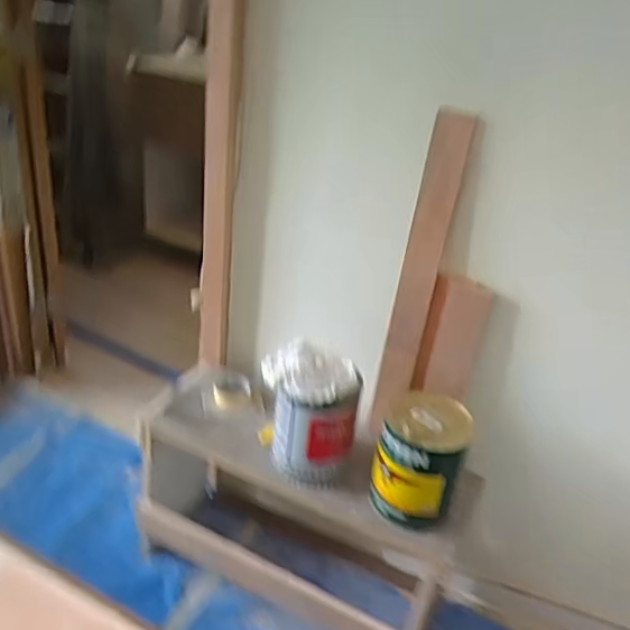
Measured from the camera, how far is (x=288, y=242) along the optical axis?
1528mm

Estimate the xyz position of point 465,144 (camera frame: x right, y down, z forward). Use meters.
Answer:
(0.260, -0.295, 1.134)

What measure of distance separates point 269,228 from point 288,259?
0.105m

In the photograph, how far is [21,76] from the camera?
1.671 m

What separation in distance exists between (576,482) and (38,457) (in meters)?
1.394

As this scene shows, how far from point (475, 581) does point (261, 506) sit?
56.1 cm

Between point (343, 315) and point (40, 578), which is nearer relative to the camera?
point (40, 578)

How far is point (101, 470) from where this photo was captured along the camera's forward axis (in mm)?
1791

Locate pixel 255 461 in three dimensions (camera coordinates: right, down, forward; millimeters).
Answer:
(-126, 306, 1377)

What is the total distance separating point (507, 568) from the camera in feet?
4.974

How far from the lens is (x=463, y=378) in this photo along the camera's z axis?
1442mm

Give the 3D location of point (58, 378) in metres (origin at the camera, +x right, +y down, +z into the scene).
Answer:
(-0.805, 0.199, 2.068)

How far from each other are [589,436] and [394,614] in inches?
24.41

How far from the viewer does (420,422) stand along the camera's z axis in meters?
1.176

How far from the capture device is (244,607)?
1488 mm

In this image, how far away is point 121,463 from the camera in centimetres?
181.4

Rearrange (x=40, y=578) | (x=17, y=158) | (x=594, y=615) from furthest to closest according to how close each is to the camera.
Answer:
(x=17, y=158) → (x=594, y=615) → (x=40, y=578)

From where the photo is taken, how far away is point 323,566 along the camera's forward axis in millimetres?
1629

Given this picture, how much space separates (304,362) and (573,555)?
814 millimetres

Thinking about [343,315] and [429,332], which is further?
[343,315]

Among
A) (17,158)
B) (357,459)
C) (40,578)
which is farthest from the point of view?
(17,158)

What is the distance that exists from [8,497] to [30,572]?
0.708 m

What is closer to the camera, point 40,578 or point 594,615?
point 40,578
